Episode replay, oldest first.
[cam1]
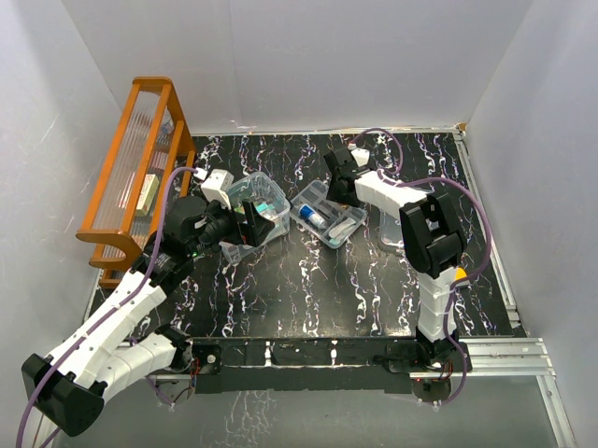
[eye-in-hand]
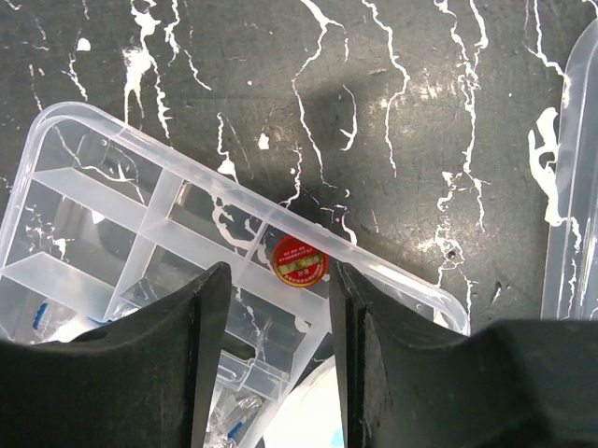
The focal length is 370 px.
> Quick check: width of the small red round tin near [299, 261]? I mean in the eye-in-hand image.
2.5 centimetres
